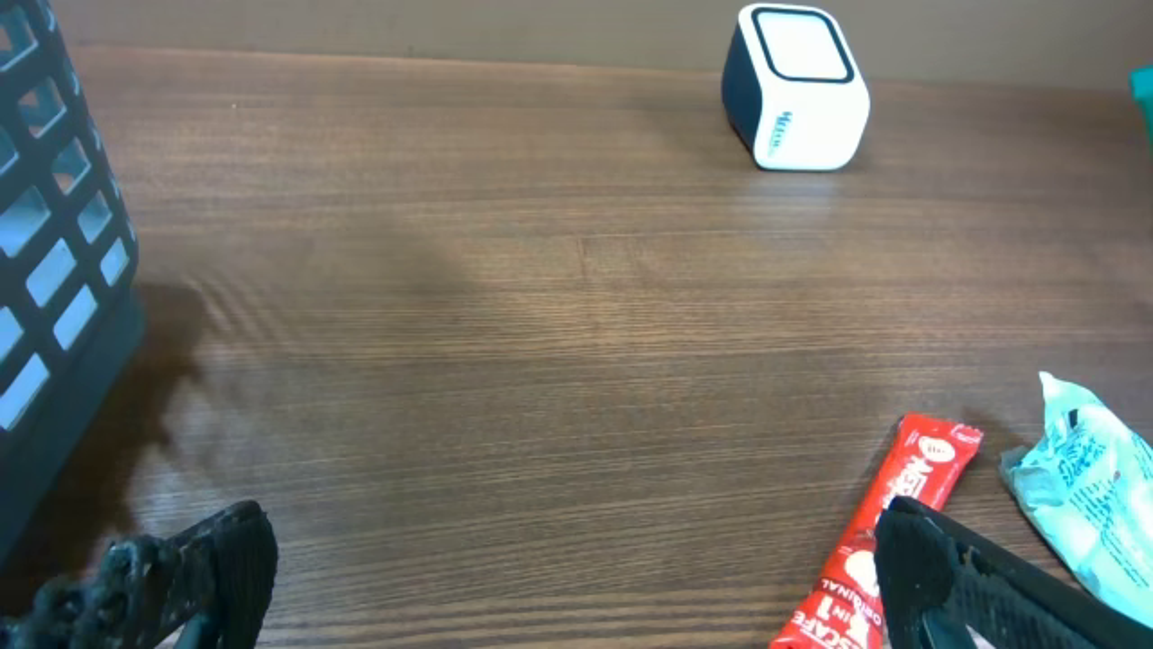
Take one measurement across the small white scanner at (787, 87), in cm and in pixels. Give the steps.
Physical size ~ 11.4 cm
Edges: (723, 87), (865, 87)
Apparent size = 865 - 723 = 142 px
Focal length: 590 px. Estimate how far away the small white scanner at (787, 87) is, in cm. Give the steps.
Depth = focal length * physical size / apparent size = 590 * 11.4 / 142 = 47.4 cm
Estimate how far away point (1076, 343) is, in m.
0.353
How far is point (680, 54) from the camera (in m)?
0.587
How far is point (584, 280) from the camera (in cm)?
34.8
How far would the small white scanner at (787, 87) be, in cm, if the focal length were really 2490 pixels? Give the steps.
Depth = focal length * physical size / apparent size = 2490 * 11.4 / 142 = 199.9 cm
